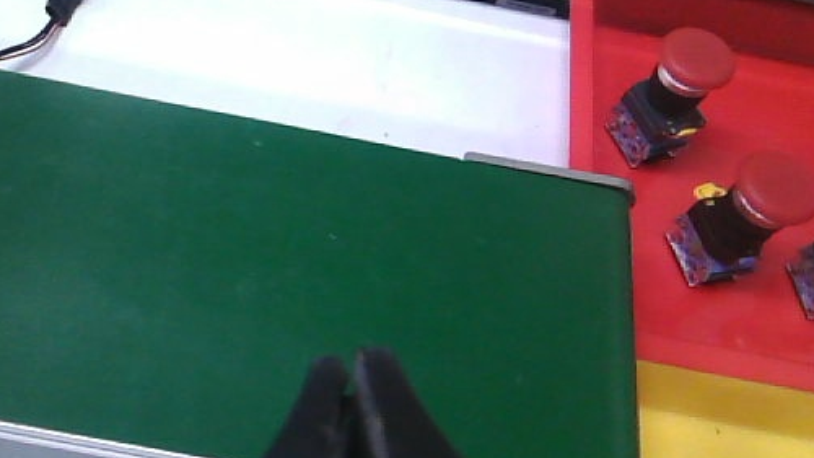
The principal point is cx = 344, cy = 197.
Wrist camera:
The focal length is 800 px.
1. Output the position of the red button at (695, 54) minus the position of the fingertips, along camera axes x right, y down, z forward, in centimeters.
(16.8, -10.2, 27.7)
